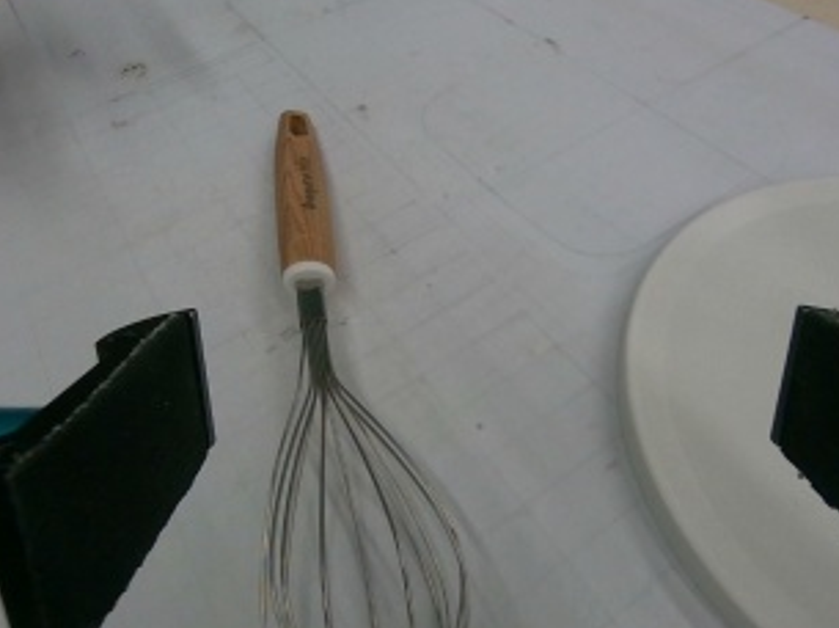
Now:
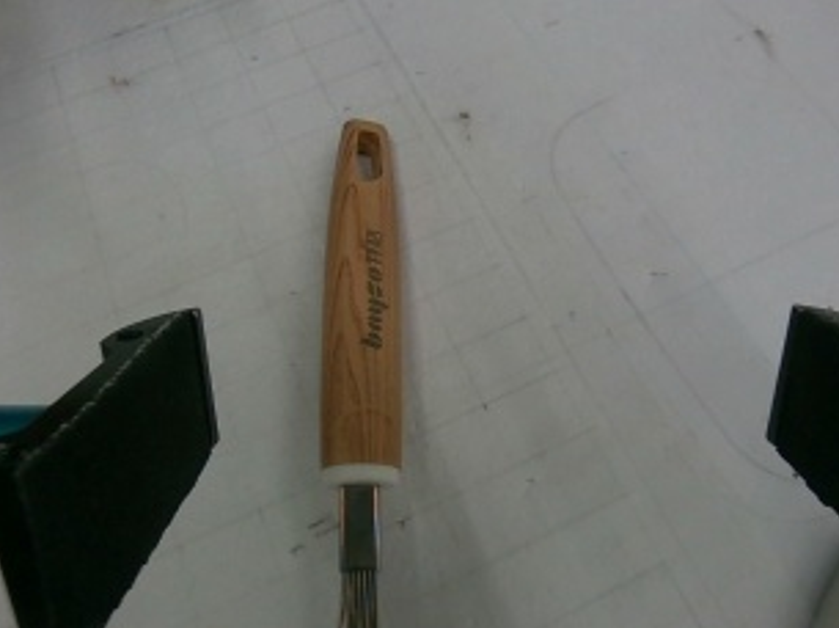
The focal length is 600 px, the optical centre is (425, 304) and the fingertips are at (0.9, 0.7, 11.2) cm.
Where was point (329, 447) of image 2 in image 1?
[285, 259]
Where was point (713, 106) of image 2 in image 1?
[524, 79]
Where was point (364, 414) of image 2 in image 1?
[307, 239]
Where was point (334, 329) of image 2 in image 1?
[283, 203]
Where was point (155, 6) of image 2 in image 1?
[140, 81]
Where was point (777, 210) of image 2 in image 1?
[572, 125]
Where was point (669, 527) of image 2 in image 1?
[524, 292]
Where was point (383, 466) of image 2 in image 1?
[324, 265]
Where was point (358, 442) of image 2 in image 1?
[305, 253]
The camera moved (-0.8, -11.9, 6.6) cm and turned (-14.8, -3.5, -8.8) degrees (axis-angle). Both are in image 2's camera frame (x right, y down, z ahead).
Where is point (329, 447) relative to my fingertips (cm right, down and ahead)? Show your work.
Same point in image 1: (285, 259)
Lens distortion: small
Corrected for the turn = (285, 259) rotated by (14.8, 3.5, 8.8) degrees = (337, 79)
Parallax in y = 79 − 447 = -368 px
Pixels from centre = 79 − 304 = -225 px
Depth = (focal length × move down − pixels from centre × move ahead) ÷ parallax = (600 × (-11.9) − (-225) × 6.6) ÷ (-368) = (-7140 − (-1485)) ÷ (-368) = -5655 ÷ (-368) = 15.4 cm
Right of the camera = (x − centre x) × depth ÷ focal length = (329 − 425) × 15.4 ÷ 600 = -2.5 cm
Down from the camera = (y − centre y) × depth ÷ focal length = (447 − 304) × 15.4 ÷ 600 = 3.7 cm
Offset = (right, down, depth) − fingertips = (-2.5, 3.7, 15.4) − (0.9, 0.7, 11.2) = (-3.4, 3.0, 4.2) cm
Would closing now pinch that exact spot? no
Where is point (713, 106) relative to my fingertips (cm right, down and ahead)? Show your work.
Same point in image 1: (524, 79)
Lens distortion: small
Corrected for the turn = (524, 79) rotated by (14.8, 3.5, 8.8) degrees = (631, -101)
Parallax in y = -101 − 106 = -207 px
Pixels from centre = -101 − 304 = -405 px
Depth = (focal length × move down − pixels from centre × move ahead) ÷ parallax = (600 × (-11.9) − (-405) × 6.6) ÷ (-207) = (-7140 − (-2673)) ÷ (-207) = -4467 ÷ (-207) = 21.6 cm
Right of the camera ≈ 10.5 cm
Down from the camera ≈ -7.2 cm
Offset = (right, down, depth) − fingertips = (10.5, -7.2, 21.6) − (0.9, 0.7, 11.2) = (9.6, -7.9, 10.4) cm
Would closing now pinch that exact spot? no
